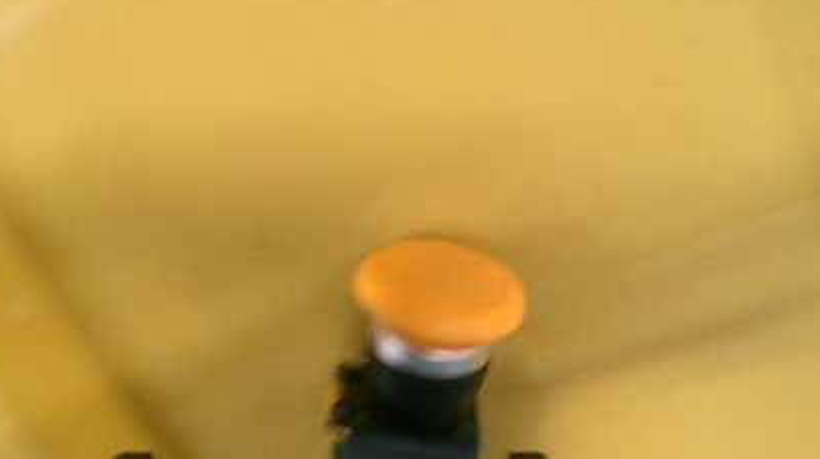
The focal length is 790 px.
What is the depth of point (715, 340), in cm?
20.4
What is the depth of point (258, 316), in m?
0.205
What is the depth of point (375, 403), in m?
0.184
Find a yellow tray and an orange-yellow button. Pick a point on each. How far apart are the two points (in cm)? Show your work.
Yellow tray: pixel (169, 23), depth ≈ 17.9 cm
Orange-yellow button: pixel (438, 292), depth ≈ 16.9 cm
Offset in the image plane ≈ 8.6 cm
Depth offset = 17.9 - 16.9 = 1.0 cm
Straight-line distance = √(offset in the image plane² + depth offset²) = √(8.6² + 1.0²) = 8.7 cm
